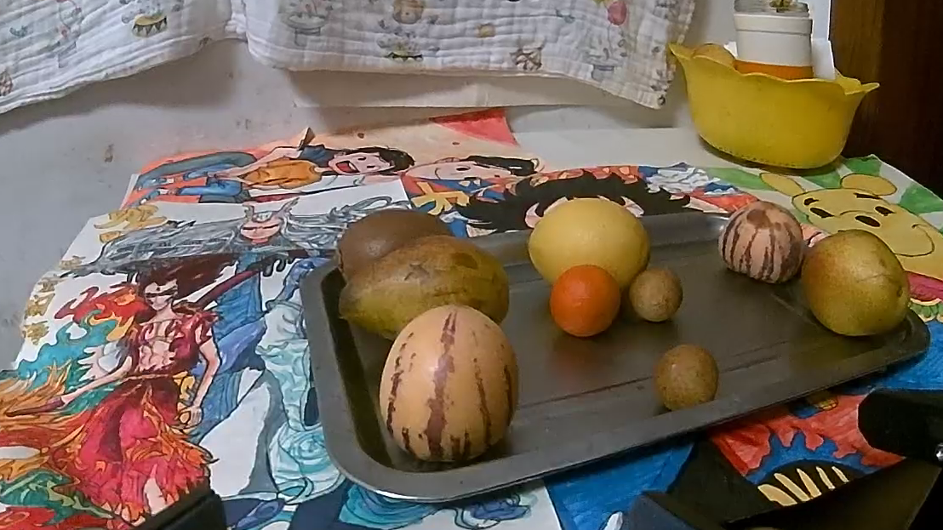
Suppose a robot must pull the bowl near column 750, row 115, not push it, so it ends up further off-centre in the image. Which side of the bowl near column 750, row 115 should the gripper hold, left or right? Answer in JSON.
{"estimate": "right"}

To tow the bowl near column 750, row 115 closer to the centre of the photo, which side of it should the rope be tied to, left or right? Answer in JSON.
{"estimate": "left"}

